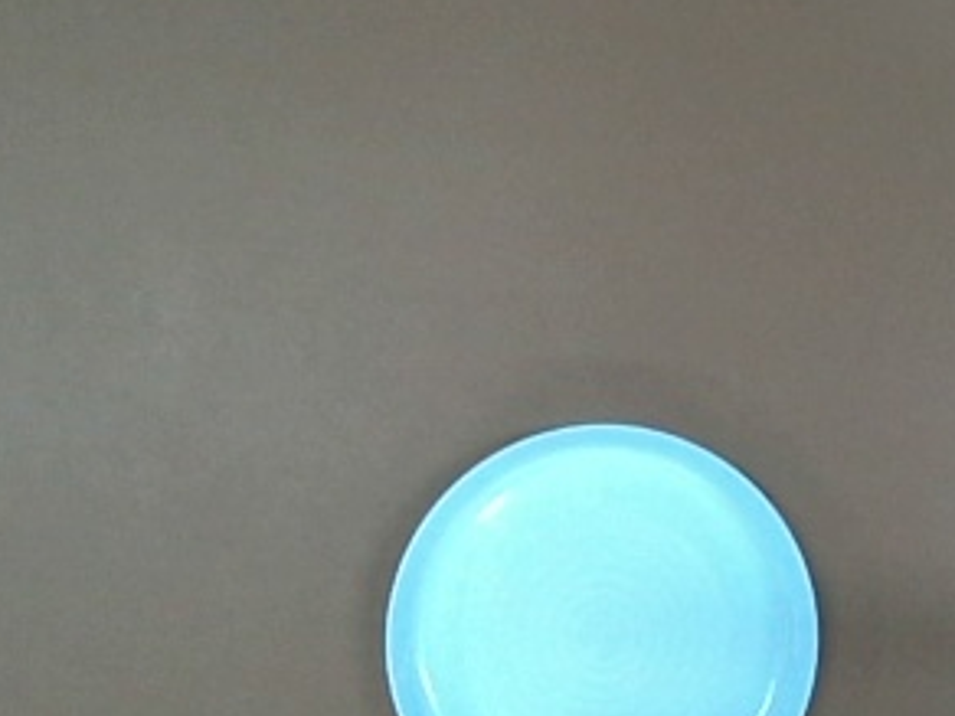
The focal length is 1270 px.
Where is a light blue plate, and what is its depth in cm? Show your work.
Location: (603, 642)
Endpoints: (384, 642), (819, 642)
Apparent size = 819 − 384 = 435 px
Real size ≈ 18.8 cm
Depth = focal length × real size ÷ apparent size = 1270 × 18.8 ÷ 435 = 54.9 cm
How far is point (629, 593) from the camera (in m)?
0.563
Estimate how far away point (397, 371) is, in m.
0.564
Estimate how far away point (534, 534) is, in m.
0.559
